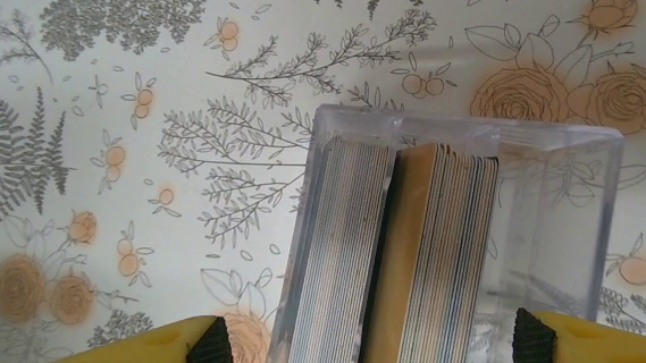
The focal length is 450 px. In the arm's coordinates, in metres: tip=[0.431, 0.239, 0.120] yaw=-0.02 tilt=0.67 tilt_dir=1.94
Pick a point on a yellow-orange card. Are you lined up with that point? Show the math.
Yellow-orange card: pixel (408, 290)
Spot straight below the gripper: (406, 310)
Offset right in the image ~ 0.000 m
Offset up in the image ~ 0.005 m
Image right, in the arm's axes = (cos(yaw), sin(yaw)) = (cos(-0.02), sin(-0.02)) = (1.000, -0.020)
Image up, in the arm's axes = (-sin(yaw), cos(yaw)) = (0.020, 1.000)
Move = offset right * image right + offset up * image up = 0.000 * (1.000, -0.020) + 0.005 * (0.020, 1.000) = (0.000, 0.005) m
New position = tip + move = (0.431, 0.239) + (0.000, 0.005) = (0.431, 0.244) m
Distance to move = sqrt(0.000**2 + 0.005**2) = 0.005 m
Lined up (within 0.02 m)? 0.005 < 0.02, so yes
